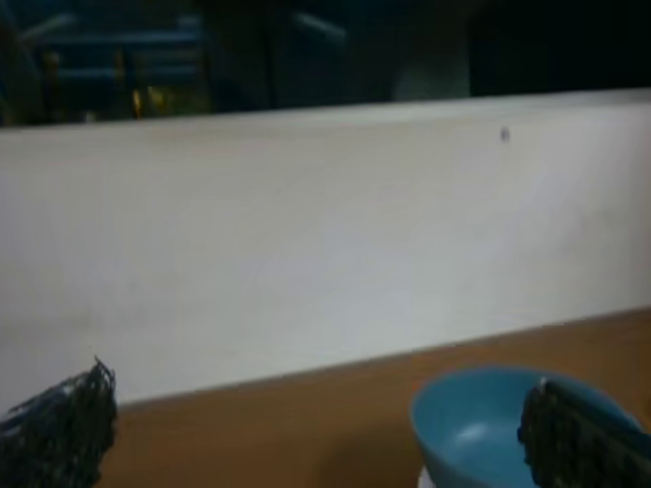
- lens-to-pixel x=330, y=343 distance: 67.9 cm
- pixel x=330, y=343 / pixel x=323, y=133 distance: 31.5 cm
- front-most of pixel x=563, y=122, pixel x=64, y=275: pixel x=64, y=275
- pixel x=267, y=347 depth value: 65.7 cm
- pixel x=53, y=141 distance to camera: 55.4 cm
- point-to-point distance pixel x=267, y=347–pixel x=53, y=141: 39.7 cm
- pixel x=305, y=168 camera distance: 62.9 cm
